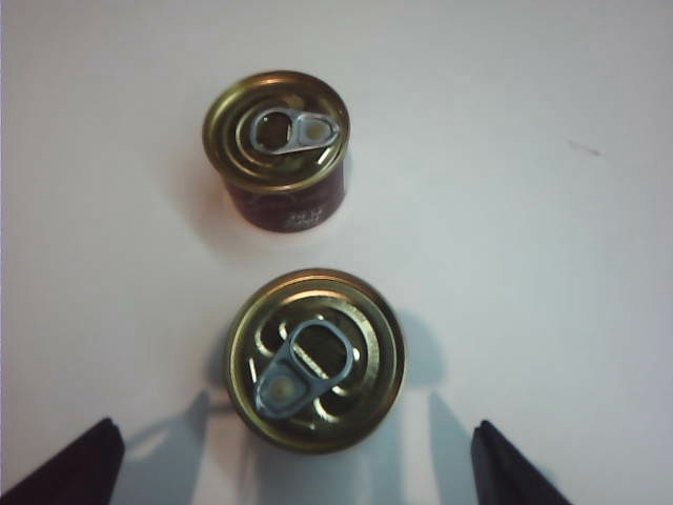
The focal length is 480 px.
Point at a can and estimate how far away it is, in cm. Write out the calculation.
Position in the image: (277, 128)
Endpoints: (268, 229), (281, 71)
Span in pixels = √((281 - 268)² + (229 - 71)²) = 159 px
Real span ≈ 6.3 cm
Depth = focal length · real span / span in pixels = 480 · 6.3 / 159 = 19.0 cm
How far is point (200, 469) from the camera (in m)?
0.17
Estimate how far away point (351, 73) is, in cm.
23.9
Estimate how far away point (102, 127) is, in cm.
23.0
